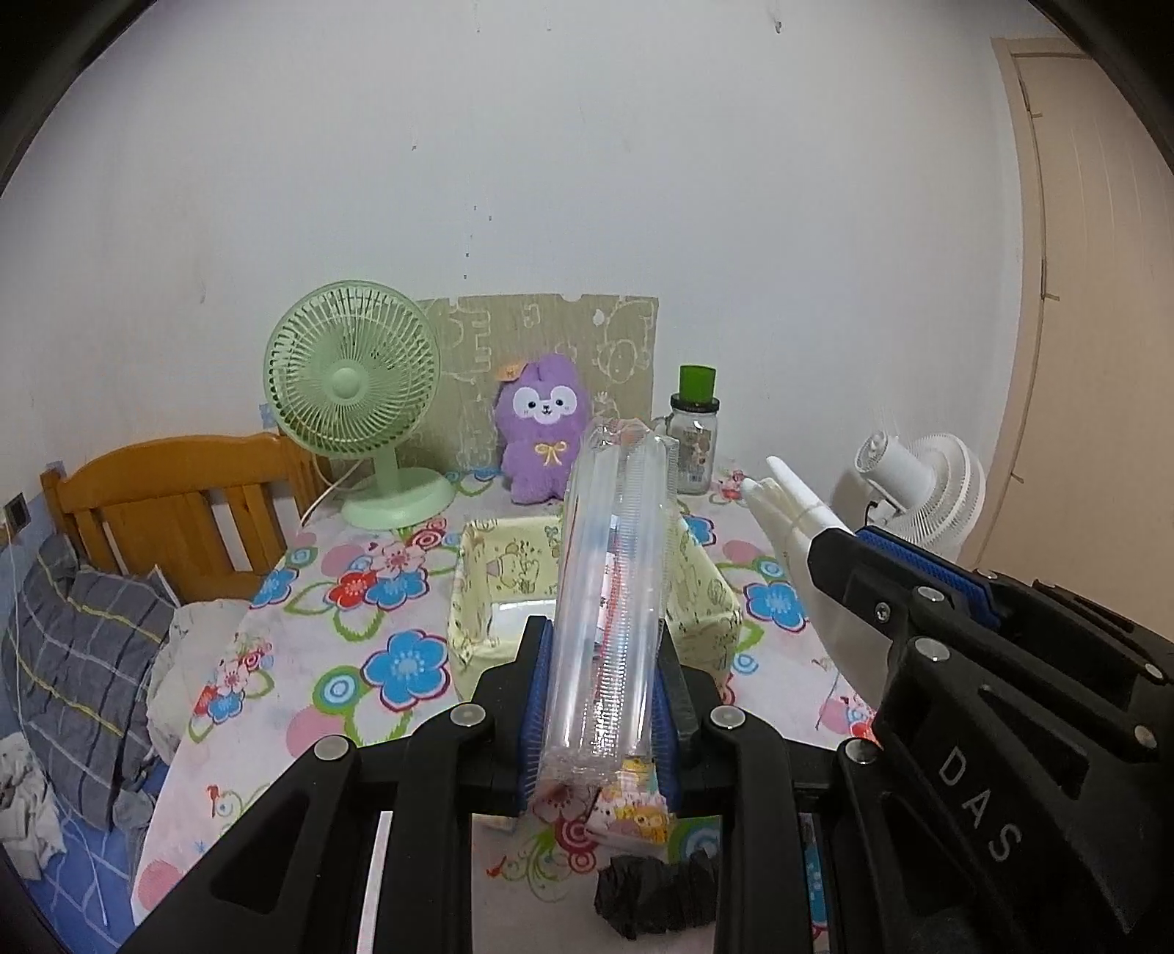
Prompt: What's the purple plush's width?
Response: 12.3 cm

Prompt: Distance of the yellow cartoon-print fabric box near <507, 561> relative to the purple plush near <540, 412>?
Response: 28.3 cm

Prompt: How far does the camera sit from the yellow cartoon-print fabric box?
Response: 40.3 cm

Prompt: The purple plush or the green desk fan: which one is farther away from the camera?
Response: The purple plush

